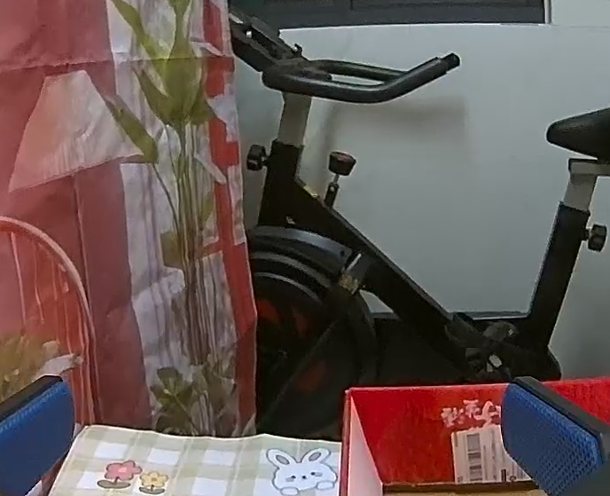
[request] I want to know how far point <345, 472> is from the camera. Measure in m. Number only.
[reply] 0.510
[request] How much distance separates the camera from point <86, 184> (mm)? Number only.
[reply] 797
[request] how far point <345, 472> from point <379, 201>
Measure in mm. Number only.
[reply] 1130
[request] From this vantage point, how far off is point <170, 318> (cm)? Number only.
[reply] 103.0
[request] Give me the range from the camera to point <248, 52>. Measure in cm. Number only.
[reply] 121.1
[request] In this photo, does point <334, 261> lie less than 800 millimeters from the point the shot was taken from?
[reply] no
